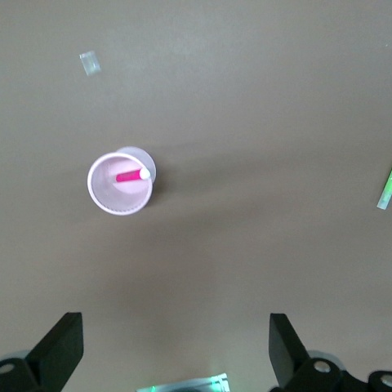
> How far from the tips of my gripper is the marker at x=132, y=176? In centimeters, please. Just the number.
39.1
